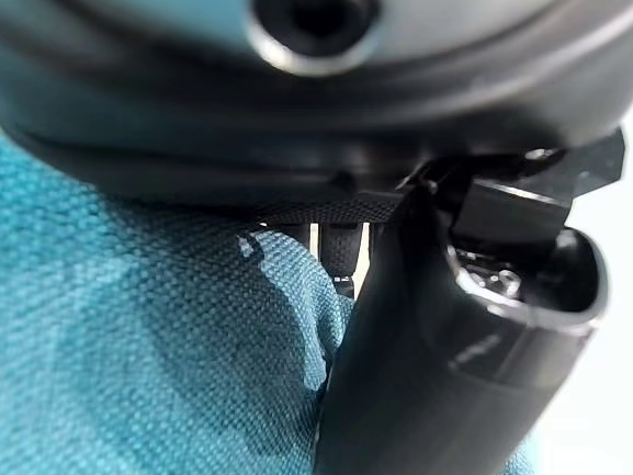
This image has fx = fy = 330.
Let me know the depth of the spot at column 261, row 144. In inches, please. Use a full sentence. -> Relative to the camera, the spot at column 261, row 144 sits at a depth of 2.5 inches.
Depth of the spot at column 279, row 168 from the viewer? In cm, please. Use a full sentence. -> The spot at column 279, row 168 sits 6.9 centimetres from the camera.
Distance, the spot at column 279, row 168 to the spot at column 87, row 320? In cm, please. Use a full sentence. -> distance from the spot at column 279, row 168 to the spot at column 87, row 320 is roughly 5.1 centimetres
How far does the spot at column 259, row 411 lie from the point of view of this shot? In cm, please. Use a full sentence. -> From the viewpoint of this photo, the spot at column 259, row 411 is 8.0 centimetres away.
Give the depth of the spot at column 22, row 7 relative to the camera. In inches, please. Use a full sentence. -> The spot at column 22, row 7 sits 1.9 inches from the camera.
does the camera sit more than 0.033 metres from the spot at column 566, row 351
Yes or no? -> yes
